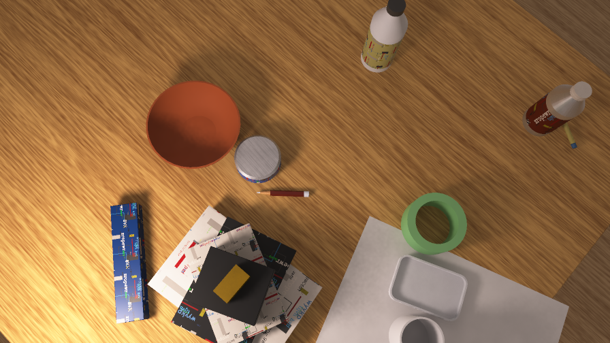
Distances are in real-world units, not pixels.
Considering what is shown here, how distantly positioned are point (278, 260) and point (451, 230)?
1.052 ft

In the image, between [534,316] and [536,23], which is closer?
[534,316]

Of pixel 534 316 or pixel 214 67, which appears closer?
pixel 534 316

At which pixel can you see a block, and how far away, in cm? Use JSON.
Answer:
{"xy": [231, 284], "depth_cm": 74.1}

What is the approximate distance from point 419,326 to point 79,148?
69.7 cm

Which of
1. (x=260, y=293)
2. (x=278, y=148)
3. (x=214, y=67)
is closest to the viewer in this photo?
(x=260, y=293)

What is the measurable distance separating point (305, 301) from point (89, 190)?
439mm

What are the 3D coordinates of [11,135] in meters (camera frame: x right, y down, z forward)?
(-0.547, -0.067, 0.910)

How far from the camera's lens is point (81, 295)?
84.4cm

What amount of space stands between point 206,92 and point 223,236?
0.28m

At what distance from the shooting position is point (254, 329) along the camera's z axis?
2.582ft

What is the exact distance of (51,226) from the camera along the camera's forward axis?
0.87m

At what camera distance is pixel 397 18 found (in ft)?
2.69

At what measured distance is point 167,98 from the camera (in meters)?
0.90

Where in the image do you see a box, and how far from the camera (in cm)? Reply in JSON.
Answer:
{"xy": [129, 263], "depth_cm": 82.7}

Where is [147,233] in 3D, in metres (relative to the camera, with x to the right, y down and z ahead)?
(-0.282, 0.112, 0.875)

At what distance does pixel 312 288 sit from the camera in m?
0.83

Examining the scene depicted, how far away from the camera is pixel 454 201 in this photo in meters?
0.86

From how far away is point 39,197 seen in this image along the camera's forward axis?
0.88 metres

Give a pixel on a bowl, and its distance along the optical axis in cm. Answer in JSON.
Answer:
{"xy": [193, 124], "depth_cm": 92.5}
